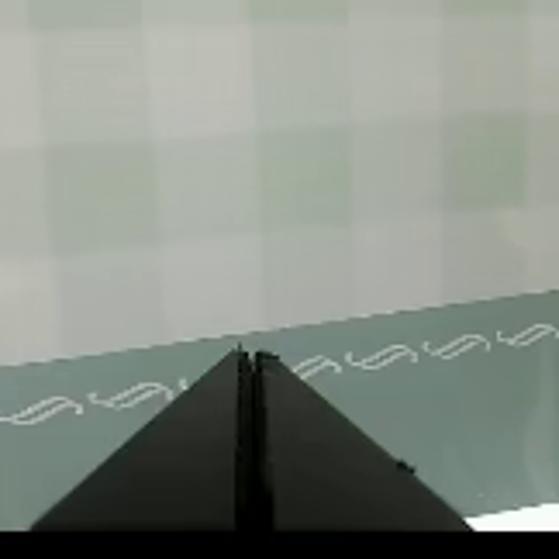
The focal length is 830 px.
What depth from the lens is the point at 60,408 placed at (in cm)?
31.1

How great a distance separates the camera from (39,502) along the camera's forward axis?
31.6 centimetres

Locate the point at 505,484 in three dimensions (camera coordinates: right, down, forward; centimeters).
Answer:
(10.1, 9.1, 37.3)

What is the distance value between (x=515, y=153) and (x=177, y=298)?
151 mm

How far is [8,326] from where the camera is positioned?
0.300 metres

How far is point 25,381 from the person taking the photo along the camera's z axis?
306mm

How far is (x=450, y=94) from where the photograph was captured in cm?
33.0

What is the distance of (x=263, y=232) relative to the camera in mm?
320

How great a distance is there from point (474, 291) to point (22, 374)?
0.185 m

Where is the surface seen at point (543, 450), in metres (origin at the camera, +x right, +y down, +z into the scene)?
(0.118, 0.077, 0.376)

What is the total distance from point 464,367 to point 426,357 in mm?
19

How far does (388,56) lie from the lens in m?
0.320

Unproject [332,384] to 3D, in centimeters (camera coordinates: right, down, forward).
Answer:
(2.2, 4.3, 34.1)

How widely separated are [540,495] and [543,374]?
0.057 meters

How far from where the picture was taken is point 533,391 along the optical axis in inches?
14.51

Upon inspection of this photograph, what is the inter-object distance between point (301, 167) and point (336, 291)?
0.052 meters

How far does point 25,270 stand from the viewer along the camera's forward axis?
11.73 inches

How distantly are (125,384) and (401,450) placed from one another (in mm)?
122
